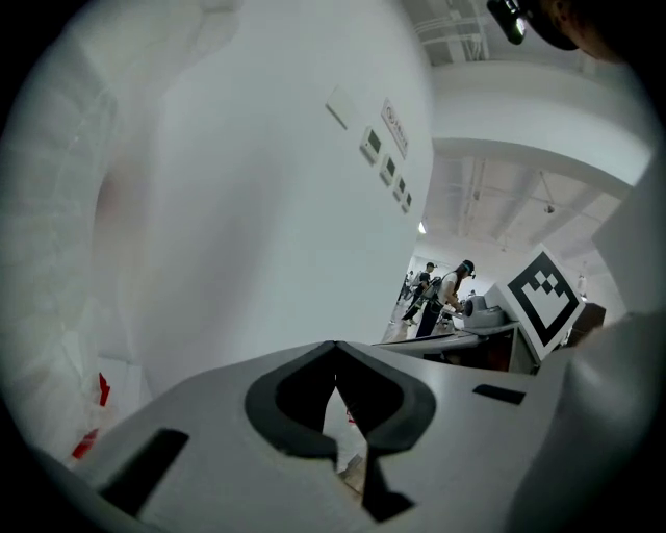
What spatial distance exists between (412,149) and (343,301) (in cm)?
81.8

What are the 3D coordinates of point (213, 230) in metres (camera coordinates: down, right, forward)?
(-0.054, -0.182, 0.203)

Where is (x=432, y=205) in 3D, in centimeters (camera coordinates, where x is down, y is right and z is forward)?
(-179.4, 293.9, 405.7)

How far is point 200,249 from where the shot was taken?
19.4 cm

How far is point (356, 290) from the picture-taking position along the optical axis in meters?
0.573

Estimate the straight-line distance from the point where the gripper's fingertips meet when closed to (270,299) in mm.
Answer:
244

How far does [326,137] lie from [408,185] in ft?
1.879

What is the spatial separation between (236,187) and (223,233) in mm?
75

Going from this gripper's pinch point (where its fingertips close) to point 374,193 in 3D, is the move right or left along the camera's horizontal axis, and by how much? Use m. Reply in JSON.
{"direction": "right", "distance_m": 0.128}

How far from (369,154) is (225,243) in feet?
1.519

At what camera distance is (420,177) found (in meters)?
0.825

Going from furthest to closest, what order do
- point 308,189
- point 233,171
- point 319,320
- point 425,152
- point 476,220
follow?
point 476,220 > point 425,152 > point 319,320 > point 308,189 > point 233,171

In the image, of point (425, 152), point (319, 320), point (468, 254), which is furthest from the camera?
point (468, 254)

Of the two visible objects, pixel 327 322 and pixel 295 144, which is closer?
pixel 295 144

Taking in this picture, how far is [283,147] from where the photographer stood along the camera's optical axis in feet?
0.790

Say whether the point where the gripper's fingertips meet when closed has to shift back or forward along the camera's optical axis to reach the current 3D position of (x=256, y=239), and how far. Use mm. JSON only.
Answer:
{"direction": "forward", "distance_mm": 150}

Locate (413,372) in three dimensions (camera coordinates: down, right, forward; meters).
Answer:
(0.052, 0.039, 0.063)

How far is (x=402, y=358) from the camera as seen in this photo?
0.077 meters

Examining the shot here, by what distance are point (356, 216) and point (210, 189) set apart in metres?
0.366

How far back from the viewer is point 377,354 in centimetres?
8.4

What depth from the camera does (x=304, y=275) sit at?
0.365 m

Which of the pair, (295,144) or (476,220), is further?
(476,220)

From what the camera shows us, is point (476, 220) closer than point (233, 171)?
No

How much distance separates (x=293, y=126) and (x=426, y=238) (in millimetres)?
6174

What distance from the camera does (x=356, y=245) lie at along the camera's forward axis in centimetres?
48.9

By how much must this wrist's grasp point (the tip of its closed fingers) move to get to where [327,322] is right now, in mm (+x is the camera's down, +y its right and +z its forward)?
(126, -27, 374)

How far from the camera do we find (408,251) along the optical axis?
93.8 centimetres
